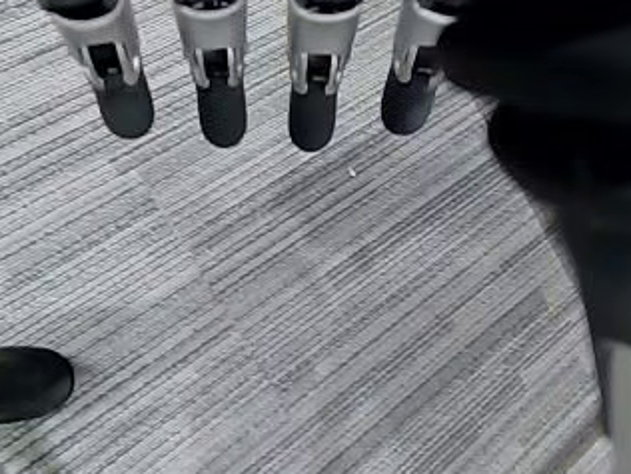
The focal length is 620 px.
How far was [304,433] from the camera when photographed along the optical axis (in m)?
0.66

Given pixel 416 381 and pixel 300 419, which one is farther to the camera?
pixel 416 381

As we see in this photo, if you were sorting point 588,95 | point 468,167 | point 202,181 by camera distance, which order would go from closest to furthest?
point 588,95
point 202,181
point 468,167

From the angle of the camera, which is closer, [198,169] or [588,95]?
[588,95]

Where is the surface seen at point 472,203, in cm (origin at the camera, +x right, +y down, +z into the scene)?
(20.1, -4.2, 80.2)

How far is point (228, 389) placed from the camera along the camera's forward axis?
638 millimetres

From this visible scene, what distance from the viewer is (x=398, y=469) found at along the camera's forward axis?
702mm

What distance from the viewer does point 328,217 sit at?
715mm

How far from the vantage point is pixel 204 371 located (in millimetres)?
631

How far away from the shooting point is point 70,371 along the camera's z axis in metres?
0.57

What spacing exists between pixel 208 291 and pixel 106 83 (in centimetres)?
50.4

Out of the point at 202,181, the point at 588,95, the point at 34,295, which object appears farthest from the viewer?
the point at 202,181

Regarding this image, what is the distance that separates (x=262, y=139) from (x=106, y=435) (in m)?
0.35

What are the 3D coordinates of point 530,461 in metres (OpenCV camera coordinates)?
(0.272, 0.284, 0.778)

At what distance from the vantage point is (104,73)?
5.93 inches

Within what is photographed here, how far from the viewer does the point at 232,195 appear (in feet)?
2.21

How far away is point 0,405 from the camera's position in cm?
52.1

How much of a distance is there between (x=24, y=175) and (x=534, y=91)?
0.63 meters

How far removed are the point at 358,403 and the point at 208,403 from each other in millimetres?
173

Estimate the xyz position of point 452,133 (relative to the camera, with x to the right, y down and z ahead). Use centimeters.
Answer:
(17.4, -13.0, 80.4)

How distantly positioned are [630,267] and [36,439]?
0.61m

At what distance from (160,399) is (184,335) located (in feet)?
0.22

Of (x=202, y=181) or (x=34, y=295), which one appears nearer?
(x=34, y=295)
